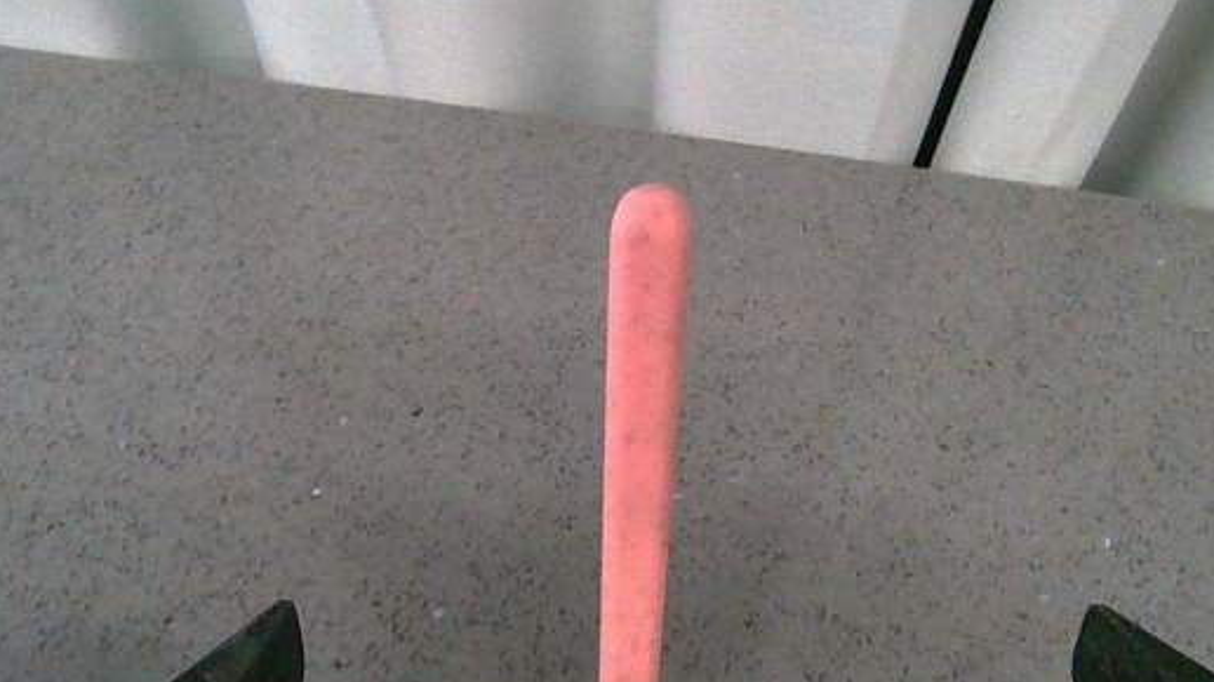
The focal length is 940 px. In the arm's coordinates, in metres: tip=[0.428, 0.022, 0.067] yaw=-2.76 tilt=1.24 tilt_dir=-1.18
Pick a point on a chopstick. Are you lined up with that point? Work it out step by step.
Chopstick: at (638, 549)
Spot straight below the gripper: (667, 628)
Error right in the image ≈ -0.003 m
Error up in the image ≈ 0.001 m
Image right, in the arm's axes = (cos(yaw), sin(yaw)) = (cos(-2.76), sin(-2.76)) = (-0.928, -0.372)
Image up, in the arm's axes = (-sin(yaw), cos(yaw)) = (0.372, -0.928)
Move = error right * image right + error up * image up = -0.003 * (-0.928, -0.372) + 0.001 * (0.372, -0.928) = (0.003, 0.000) m
Goal = tip + move = (0.428, 0.022) + (0.003, 0.000) = (0.431, 0.022) m
Length of the move = sqrt(0.003^2 + 0.000^2) = 0.003 m
Lined up (within 0.02 m)? 0.003 < 0.02, so yes
